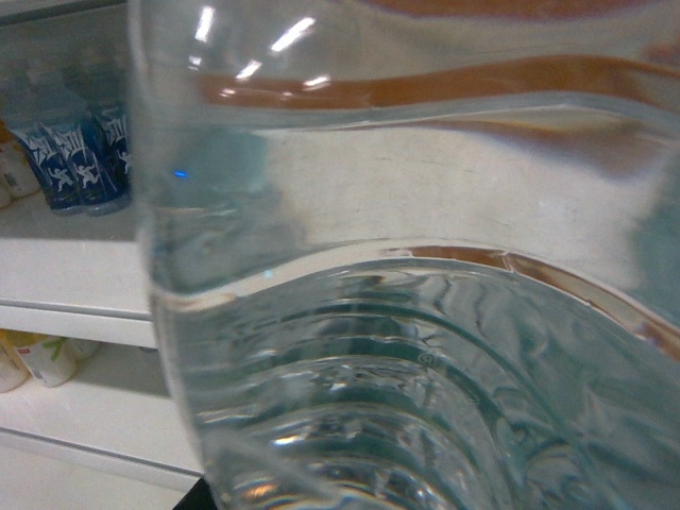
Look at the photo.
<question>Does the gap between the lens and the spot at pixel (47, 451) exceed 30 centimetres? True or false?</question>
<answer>True</answer>
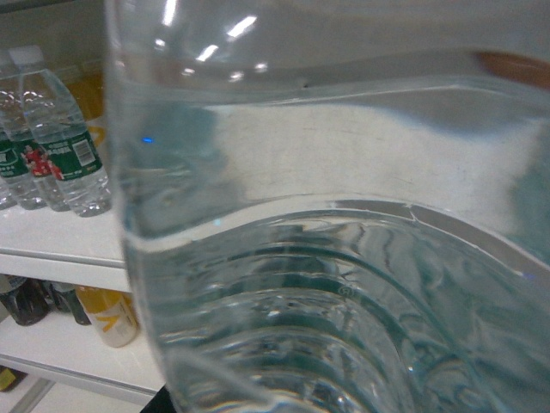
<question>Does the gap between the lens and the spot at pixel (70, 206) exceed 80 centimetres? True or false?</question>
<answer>False</answer>
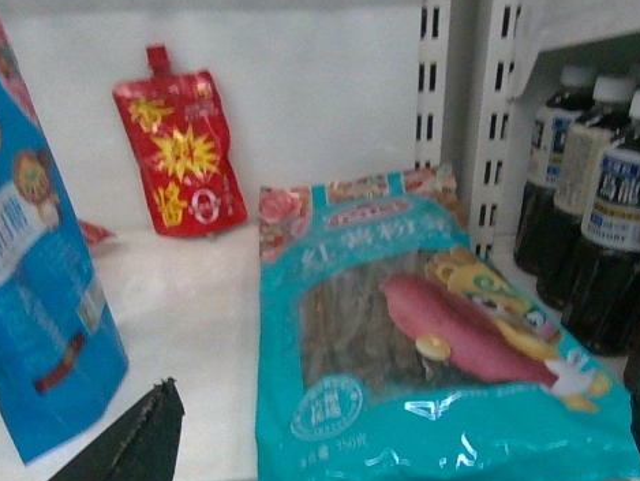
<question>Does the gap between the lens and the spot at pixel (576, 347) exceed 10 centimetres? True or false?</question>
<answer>True</answer>
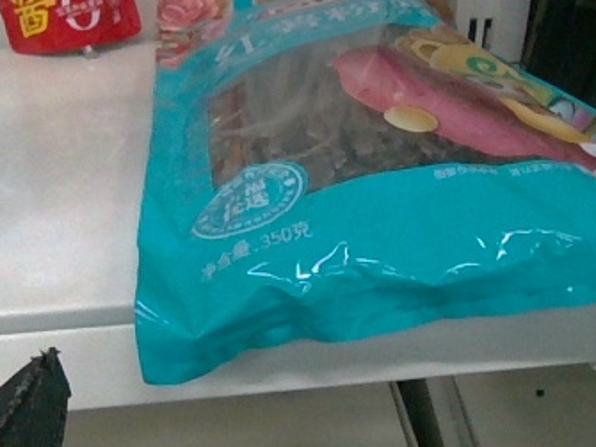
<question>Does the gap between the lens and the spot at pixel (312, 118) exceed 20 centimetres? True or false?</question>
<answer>True</answer>
